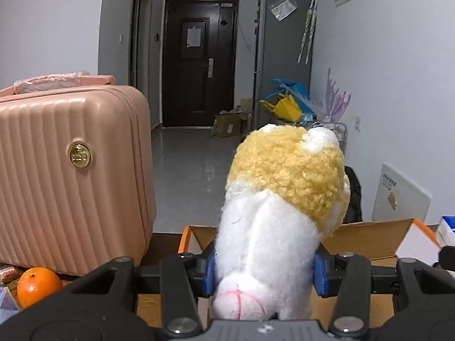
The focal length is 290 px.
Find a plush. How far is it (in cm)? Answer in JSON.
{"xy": [288, 189], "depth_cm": 11.9}
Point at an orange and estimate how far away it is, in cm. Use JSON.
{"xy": [38, 282], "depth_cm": 22.4}
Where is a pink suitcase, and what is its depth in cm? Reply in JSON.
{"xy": [59, 184], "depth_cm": 24.6}
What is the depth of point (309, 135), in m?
0.133
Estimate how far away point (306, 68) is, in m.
2.731
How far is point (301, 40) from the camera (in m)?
2.624
